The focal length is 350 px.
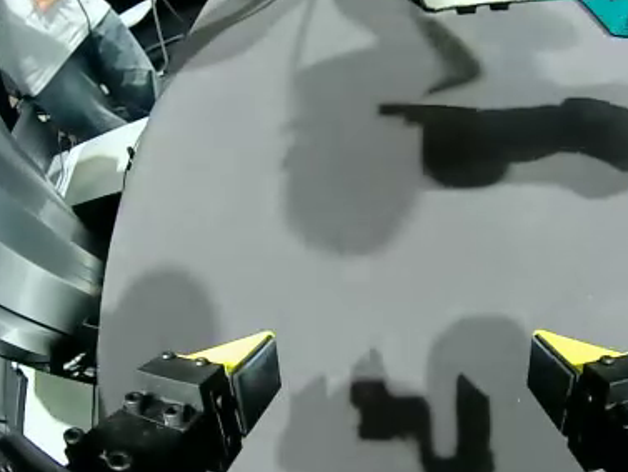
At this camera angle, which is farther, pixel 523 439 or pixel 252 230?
pixel 252 230

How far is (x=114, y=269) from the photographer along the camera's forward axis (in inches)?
12.61

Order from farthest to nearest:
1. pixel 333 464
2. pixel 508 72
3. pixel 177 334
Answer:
pixel 508 72 → pixel 177 334 → pixel 333 464

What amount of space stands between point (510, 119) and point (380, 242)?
0.549 ft

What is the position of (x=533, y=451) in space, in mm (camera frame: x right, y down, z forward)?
(129, 144, 163)

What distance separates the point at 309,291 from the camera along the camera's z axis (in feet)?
0.837

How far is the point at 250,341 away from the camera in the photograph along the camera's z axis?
10.8 cm

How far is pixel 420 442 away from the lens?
0.190 m

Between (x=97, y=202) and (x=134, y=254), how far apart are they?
1.761 ft

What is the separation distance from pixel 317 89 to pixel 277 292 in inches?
8.33

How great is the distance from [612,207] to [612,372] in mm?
237

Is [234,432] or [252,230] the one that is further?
[252,230]

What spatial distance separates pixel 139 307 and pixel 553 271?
0.344m

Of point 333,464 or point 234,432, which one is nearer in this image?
point 234,432

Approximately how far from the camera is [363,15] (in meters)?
0.391

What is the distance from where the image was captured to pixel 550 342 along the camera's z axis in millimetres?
85

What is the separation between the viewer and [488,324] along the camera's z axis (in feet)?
0.683

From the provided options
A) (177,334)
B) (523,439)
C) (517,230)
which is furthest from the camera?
(177,334)

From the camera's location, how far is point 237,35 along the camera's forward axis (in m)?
0.442

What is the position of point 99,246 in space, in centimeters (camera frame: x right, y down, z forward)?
(-46.7, 2.8, 65.5)

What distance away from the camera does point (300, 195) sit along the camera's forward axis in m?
0.291

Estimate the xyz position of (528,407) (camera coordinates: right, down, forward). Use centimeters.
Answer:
(13.0, 11.5, 17.7)

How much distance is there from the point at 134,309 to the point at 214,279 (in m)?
0.094
